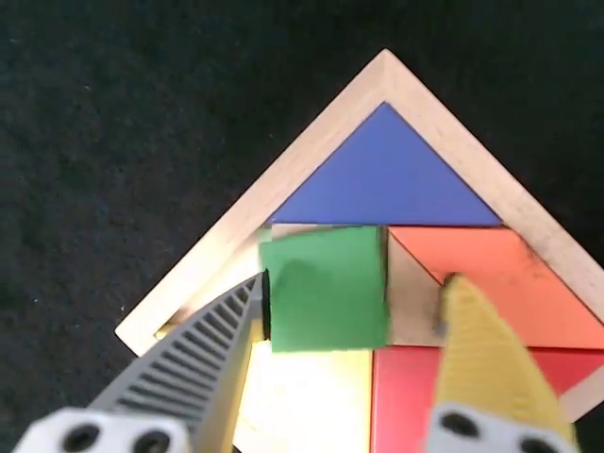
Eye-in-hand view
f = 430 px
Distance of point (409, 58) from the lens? 12.3 cm
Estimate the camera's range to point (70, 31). 13.2 cm
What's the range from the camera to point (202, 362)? 9.1 cm
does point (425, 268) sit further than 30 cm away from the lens nope
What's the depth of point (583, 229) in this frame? 12.6 cm
